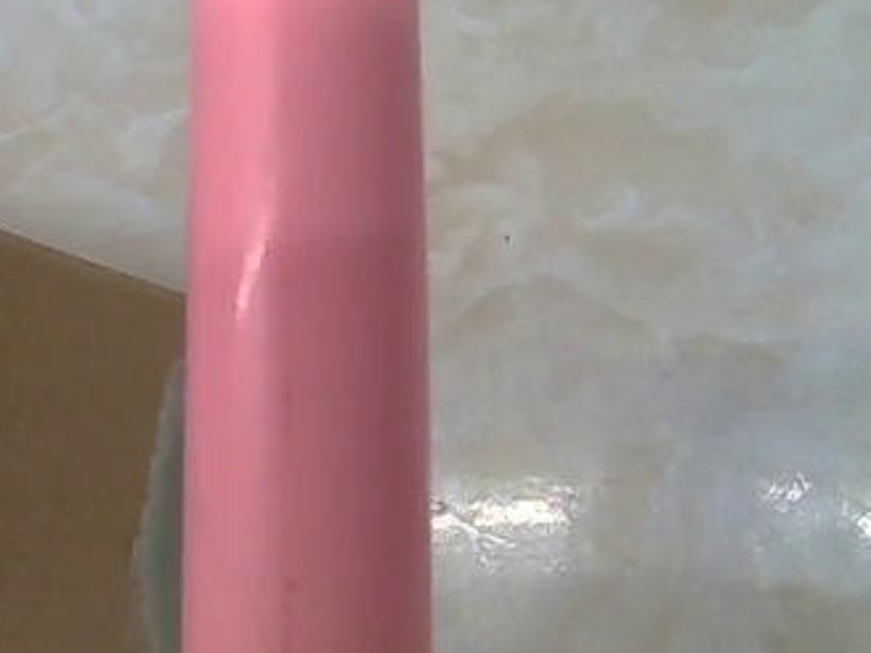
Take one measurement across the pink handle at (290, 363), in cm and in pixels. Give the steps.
Actual span ≈ 1.2 cm
Edge pixels: (189, 363), (426, 363)
Span in pixels = 426 − 189 = 237 px
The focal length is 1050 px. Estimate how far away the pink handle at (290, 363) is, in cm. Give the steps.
Distance = focal length × actual span ÷ span in pixels = 1050 × 1.2 ÷ 237 = 5.3 cm
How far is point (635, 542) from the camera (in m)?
0.20
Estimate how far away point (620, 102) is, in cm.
21.5
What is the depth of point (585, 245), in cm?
21.4
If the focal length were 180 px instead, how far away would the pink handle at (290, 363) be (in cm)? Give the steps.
Distance = focal length × actual span ÷ span in pixels = 180 × 1.2 ÷ 237 = 0.9 cm
